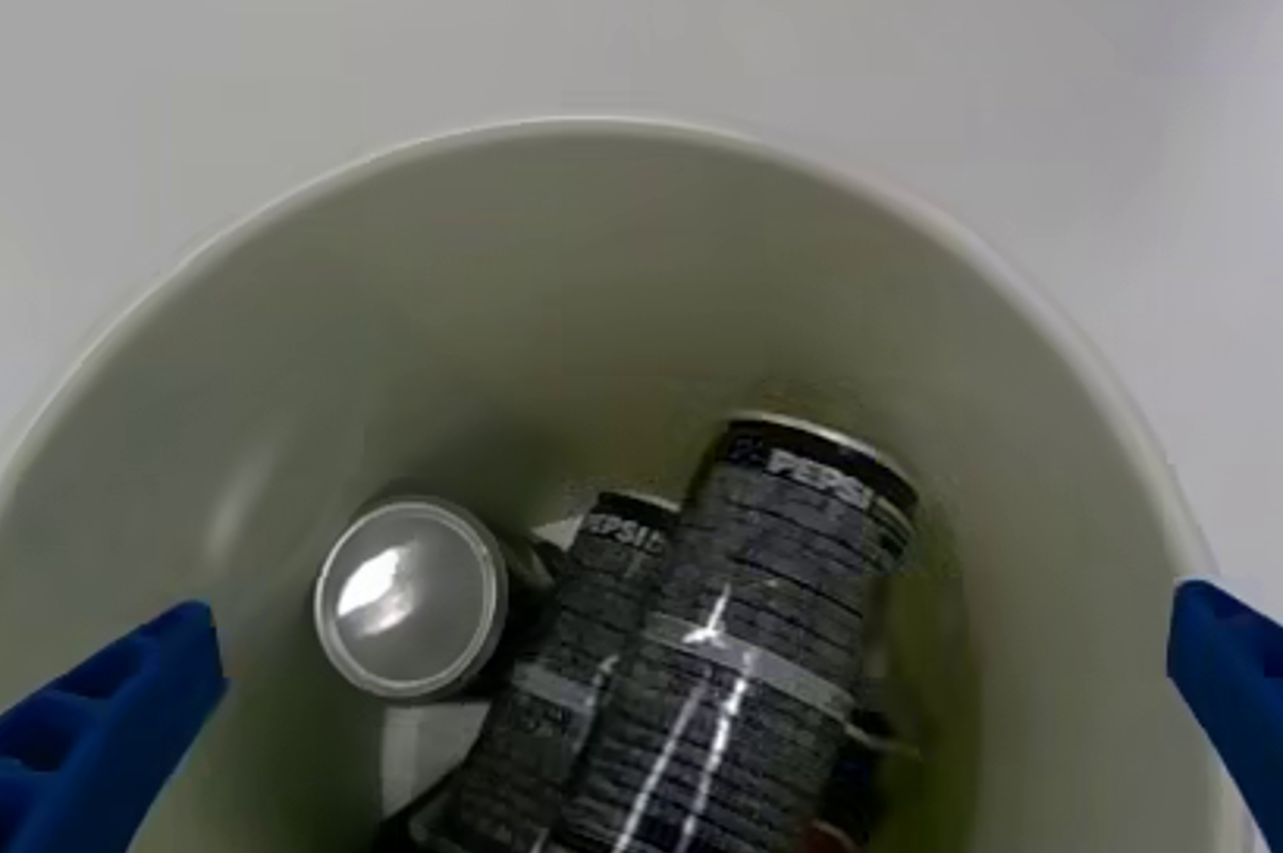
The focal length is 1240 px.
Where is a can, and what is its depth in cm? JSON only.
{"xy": [710, 760], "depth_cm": 25.7}
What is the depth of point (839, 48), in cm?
51.3
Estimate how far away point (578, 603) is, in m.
0.316
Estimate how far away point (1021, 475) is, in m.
0.246
